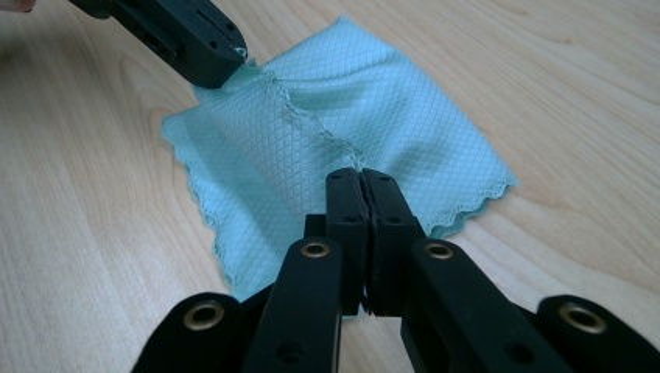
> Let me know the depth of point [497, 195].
14.6 centimeters.
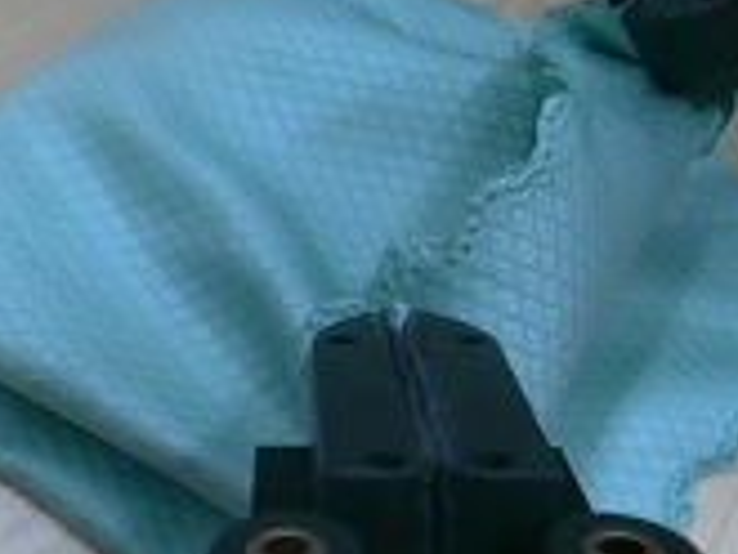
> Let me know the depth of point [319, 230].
12.6 centimeters.
